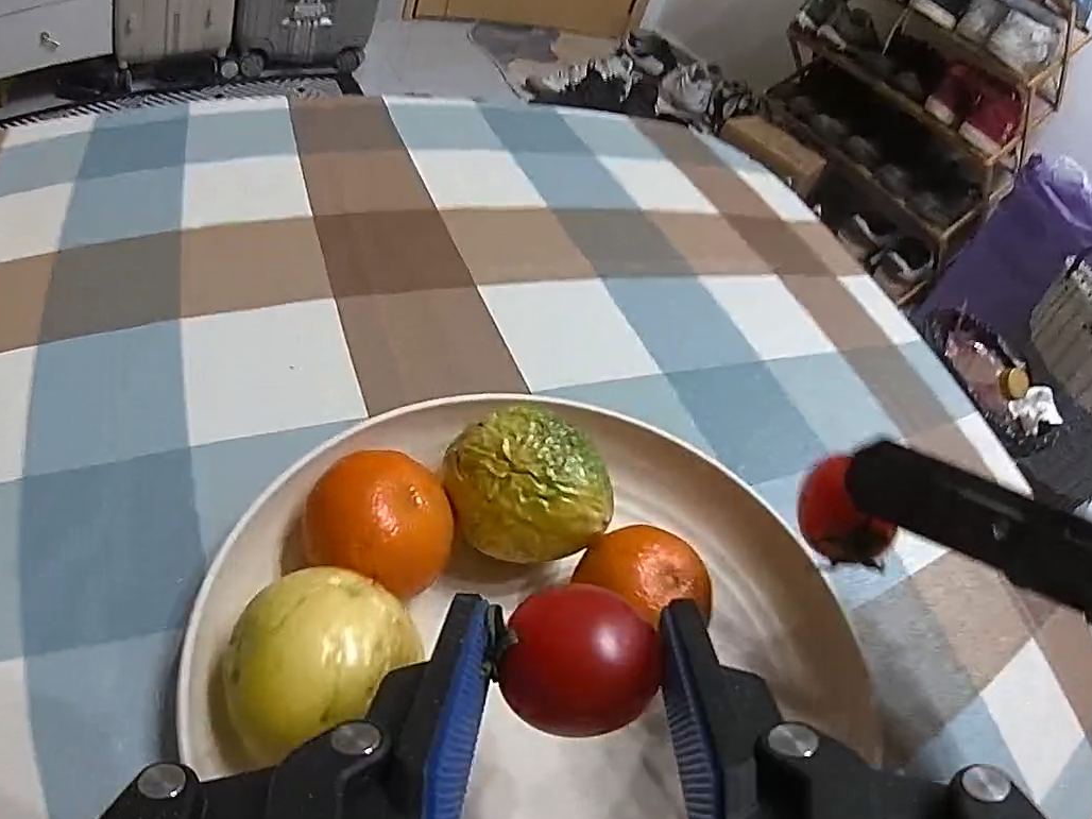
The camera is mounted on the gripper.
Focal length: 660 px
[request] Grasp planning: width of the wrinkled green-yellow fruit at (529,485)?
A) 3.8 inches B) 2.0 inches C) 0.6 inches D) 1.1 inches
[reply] B
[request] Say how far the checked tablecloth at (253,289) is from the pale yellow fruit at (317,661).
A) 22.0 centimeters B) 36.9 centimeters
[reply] A
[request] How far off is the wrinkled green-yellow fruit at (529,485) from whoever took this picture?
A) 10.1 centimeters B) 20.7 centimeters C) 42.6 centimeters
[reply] B
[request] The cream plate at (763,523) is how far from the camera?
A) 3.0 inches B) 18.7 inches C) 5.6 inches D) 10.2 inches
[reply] D
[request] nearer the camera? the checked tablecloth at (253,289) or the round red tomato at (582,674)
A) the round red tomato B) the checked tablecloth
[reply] A
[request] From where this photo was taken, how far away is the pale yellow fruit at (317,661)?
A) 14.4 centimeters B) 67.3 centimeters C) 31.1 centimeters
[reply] A
